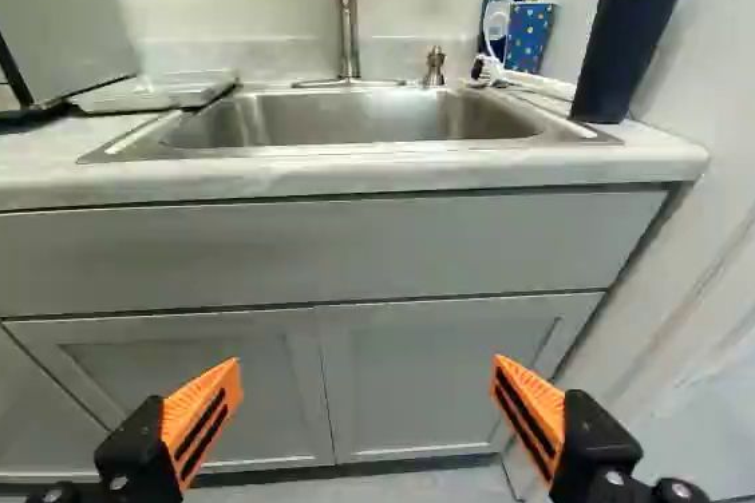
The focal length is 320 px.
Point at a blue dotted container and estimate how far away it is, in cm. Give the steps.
Pixel: (529, 38)
Edges: (509, 31), (547, 40)
Span in pixels = √((547 − 509)² + (40 − 31)²) = 39 px
Actual span ≈ 7.8 cm
Distance from the camera = focal length × actual span / span in pixels = 320 × 7.8 / 39 = 64.0 cm
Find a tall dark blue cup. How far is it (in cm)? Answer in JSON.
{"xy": [627, 43], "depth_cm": 37.7}
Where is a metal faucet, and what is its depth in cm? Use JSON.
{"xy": [347, 26], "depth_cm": 65.2}
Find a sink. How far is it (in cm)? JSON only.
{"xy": [351, 119], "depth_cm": 72.5}
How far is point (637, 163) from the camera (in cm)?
35.9
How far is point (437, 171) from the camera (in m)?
0.351
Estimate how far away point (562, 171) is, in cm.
36.0
